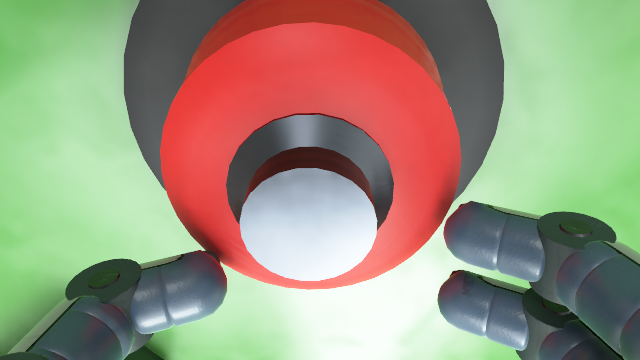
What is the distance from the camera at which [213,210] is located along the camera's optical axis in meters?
0.099

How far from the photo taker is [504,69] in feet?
0.455

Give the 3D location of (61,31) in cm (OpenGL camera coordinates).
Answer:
(-7.8, 4.5, -13.4)

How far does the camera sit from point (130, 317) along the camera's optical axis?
9.4 centimetres

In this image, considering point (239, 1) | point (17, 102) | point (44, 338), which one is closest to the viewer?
point (44, 338)

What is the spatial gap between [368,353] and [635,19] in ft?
0.530

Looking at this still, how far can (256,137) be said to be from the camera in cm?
8.8

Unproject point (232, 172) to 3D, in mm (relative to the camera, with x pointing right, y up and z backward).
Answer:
(-18, 2, -92)

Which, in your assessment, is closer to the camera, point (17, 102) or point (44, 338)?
point (44, 338)

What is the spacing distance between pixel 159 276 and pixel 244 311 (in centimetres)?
10.0

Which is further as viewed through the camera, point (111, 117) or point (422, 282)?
point (422, 282)

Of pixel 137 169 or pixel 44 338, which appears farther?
pixel 137 169

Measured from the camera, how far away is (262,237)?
0.085 metres

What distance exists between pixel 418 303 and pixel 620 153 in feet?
0.307

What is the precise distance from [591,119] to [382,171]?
9.7 centimetres

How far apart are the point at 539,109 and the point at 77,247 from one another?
176mm

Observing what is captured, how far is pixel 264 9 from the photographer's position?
0.100 metres

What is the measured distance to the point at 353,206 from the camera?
82 millimetres

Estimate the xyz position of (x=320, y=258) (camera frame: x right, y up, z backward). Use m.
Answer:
(0.000, -0.015, -0.088)

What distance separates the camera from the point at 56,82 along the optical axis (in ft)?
0.464

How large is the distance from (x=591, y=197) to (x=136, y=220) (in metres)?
0.168

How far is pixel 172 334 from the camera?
0.645ft

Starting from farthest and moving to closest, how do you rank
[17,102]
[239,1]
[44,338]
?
[17,102], [239,1], [44,338]
